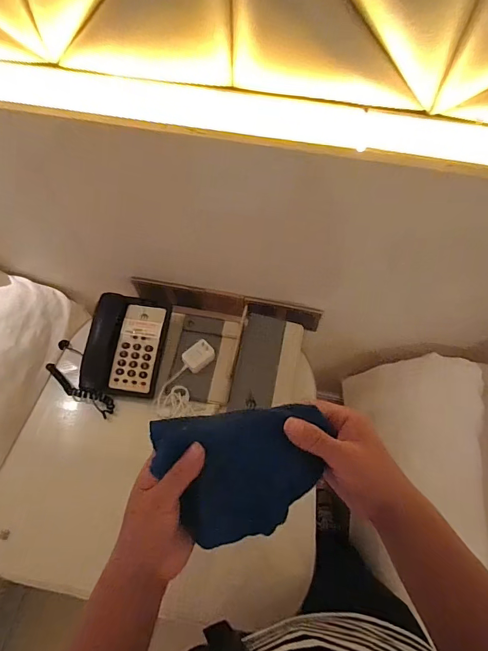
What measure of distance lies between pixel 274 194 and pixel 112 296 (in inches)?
19.37

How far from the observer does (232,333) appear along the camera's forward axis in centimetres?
83.4

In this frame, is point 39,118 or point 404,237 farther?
point 404,237

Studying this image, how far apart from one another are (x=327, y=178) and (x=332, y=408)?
0.77m

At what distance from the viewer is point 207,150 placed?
945 mm

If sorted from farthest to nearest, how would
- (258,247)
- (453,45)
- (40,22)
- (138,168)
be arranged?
(258,247) > (138,168) > (40,22) > (453,45)

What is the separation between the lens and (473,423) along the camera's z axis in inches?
29.80

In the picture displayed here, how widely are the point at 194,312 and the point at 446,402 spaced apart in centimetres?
54.4

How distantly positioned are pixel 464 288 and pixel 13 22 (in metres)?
0.91

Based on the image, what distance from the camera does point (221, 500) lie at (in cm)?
32.0

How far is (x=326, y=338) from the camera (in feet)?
3.54

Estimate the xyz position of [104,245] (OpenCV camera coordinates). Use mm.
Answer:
(-349, -199, 977)

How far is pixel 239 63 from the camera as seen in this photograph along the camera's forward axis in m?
0.53

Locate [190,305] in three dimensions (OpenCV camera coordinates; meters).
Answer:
(-0.116, -0.044, 0.847)

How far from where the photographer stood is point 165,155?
3.047ft

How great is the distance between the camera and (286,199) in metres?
1.01

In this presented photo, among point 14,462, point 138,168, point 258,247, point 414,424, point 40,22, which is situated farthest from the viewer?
point 258,247

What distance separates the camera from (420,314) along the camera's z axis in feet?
3.01

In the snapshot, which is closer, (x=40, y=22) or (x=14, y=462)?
(x=40, y=22)

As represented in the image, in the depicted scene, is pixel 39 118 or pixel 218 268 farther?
pixel 218 268

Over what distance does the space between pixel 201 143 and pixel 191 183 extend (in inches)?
3.72

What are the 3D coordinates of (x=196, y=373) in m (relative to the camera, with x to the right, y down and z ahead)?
(-0.094, 0.097, 0.789)

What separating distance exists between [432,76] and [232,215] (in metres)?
0.60
